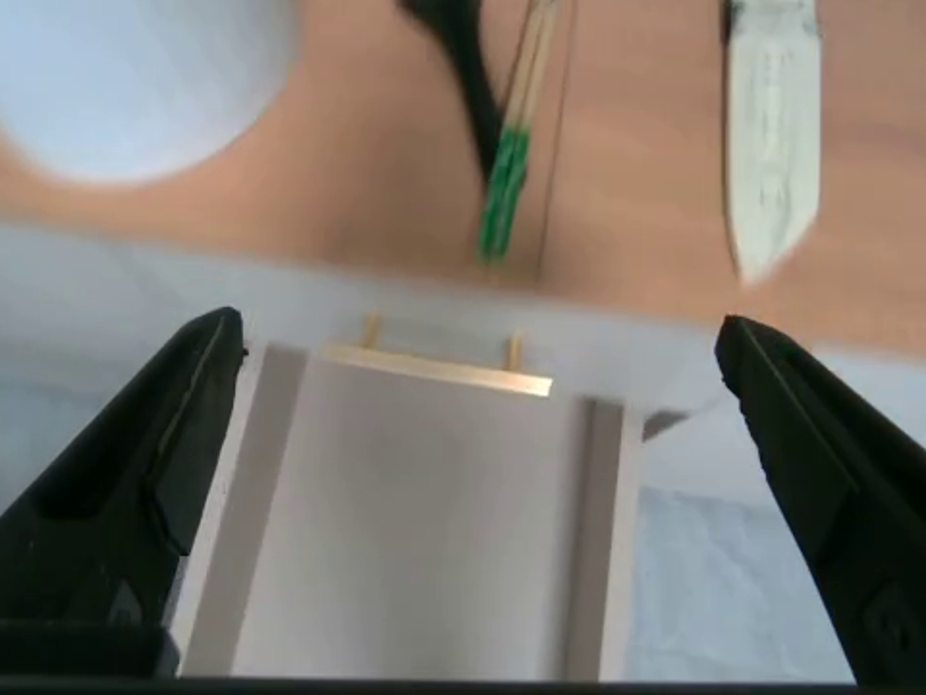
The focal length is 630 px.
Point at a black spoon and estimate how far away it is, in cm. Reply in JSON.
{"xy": [463, 47], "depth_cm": 32.2}
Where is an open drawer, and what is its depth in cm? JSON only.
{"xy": [423, 522], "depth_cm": 64.6}
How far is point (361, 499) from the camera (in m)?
0.651
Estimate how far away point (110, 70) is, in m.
0.214
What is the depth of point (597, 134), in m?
0.329
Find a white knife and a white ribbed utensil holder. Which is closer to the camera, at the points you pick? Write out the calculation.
White knife: pixel (770, 134), depth ≈ 31.4 cm
White ribbed utensil holder: pixel (112, 78), depth ≈ 21.8 cm
Comparison: 21.8 < 31.4
Closer: white ribbed utensil holder
